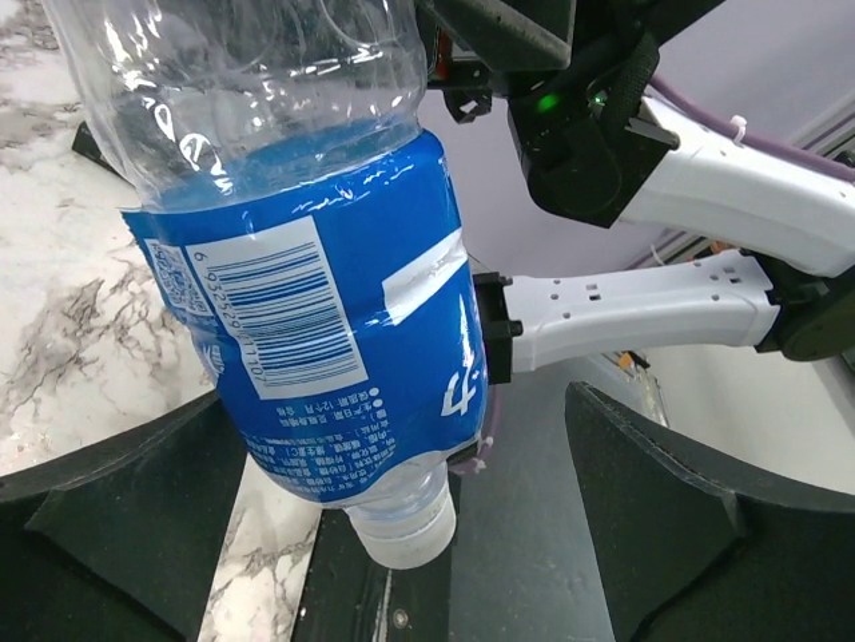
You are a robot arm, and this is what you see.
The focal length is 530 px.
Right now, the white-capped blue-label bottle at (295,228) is 8 centimeters from the gripper tips.
